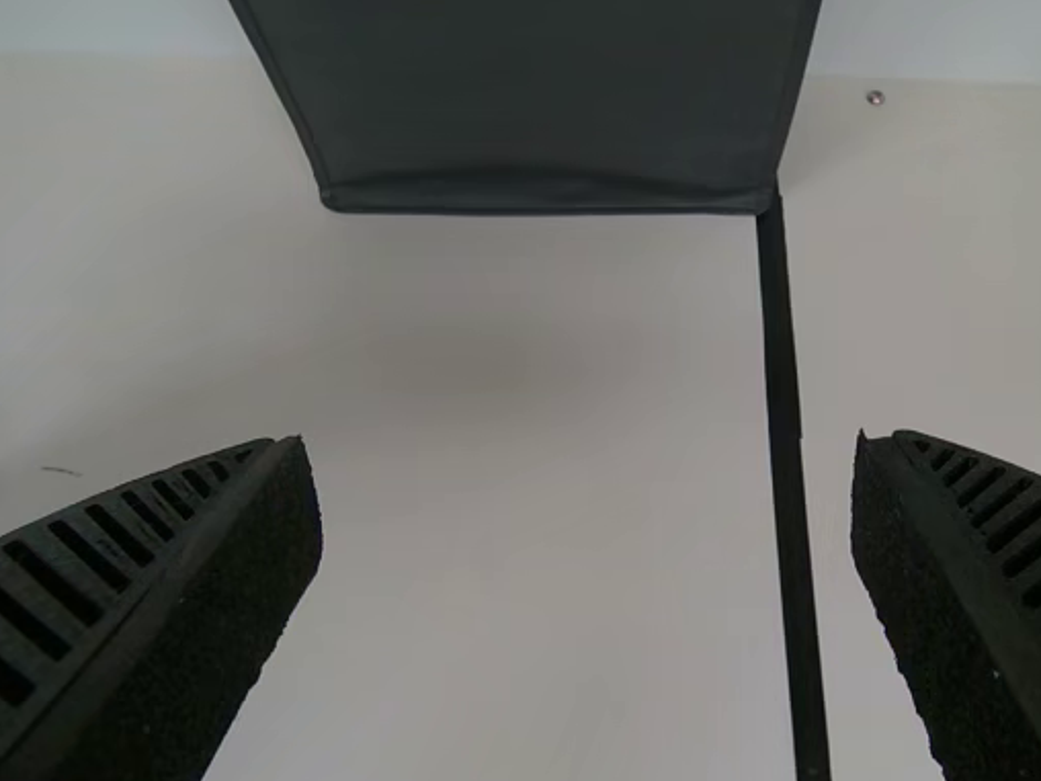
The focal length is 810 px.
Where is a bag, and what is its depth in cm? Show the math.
Location: (466, 62)
Opposite edges: (263, 63), (804, 63)
Apparent size = 804 − 263 = 541 px
Physical size ≈ 29.0 cm
Distance from the camera = focal length × physical size / apparent size = 810 × 29.0 / 541 = 43.4 cm
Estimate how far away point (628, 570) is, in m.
0.436
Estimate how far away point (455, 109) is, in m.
0.447
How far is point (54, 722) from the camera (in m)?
0.065
